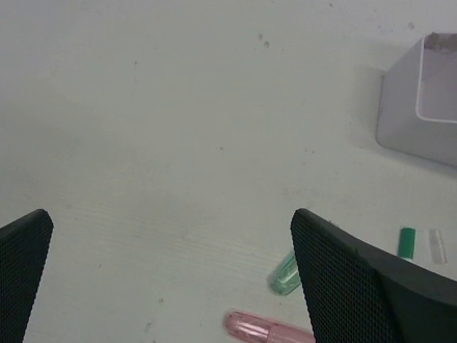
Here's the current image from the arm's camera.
<question>Is it a move to the right to line the TCP up with the pen located at 287,340?</question>
<answer>Yes.</answer>
<question>0.06m forward along the gripper axis — would that still leave it short of the pen located at 287,340?</question>
<answer>No.</answer>
